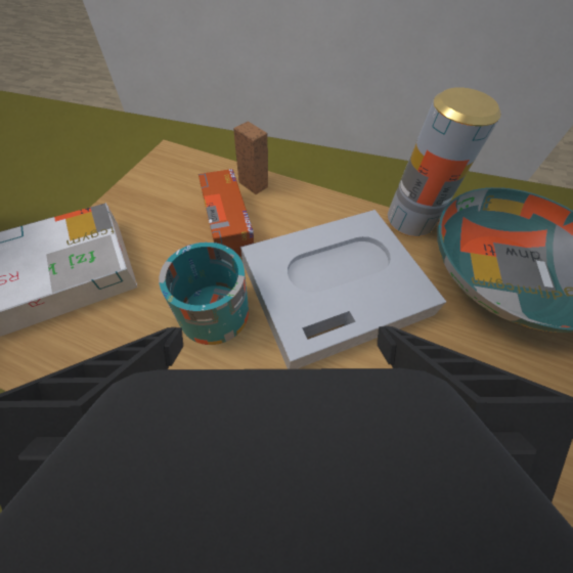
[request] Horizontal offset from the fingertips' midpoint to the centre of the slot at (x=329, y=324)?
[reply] Approx. 7.8 centimeters
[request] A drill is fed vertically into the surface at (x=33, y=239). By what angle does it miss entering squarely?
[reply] Approx. 0°
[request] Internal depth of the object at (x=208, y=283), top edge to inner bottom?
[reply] Approx. 5.7 centimeters
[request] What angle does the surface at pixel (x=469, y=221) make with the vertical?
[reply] Approx. 53°
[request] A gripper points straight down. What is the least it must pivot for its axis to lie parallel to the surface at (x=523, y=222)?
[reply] Approx. 51°
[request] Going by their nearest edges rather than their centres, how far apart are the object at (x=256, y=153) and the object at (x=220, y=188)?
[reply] Approx. 1.5 centimeters
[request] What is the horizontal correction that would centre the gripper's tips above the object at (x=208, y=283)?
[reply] Approx. 10.5 centimeters
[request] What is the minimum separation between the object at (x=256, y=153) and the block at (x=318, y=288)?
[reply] Approx. 9.0 centimeters
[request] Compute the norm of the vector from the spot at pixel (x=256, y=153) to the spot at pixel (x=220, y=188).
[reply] Approx. 5.3 centimeters
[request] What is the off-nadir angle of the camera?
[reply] Approx. 33°
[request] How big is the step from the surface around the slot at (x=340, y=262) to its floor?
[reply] Approx. 0.7 centimeters
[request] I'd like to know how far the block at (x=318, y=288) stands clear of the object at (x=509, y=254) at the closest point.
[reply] Approx. 1.7 centimeters
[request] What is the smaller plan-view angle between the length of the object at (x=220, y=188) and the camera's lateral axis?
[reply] Approx. 73°
